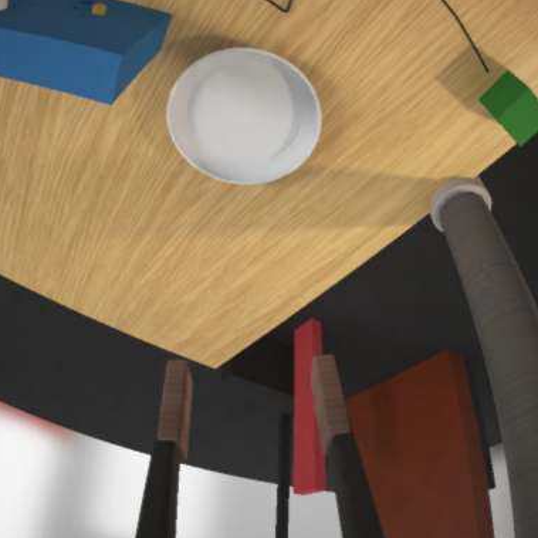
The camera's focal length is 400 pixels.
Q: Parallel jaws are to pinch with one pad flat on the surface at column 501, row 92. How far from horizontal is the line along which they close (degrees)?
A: 0
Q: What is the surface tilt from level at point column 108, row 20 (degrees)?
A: 90
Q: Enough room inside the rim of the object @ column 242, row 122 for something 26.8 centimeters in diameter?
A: No.
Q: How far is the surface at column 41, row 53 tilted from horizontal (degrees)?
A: 0
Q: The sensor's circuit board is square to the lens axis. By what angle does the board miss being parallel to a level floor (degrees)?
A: 48
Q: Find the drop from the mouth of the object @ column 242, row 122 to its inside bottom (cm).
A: 1.8
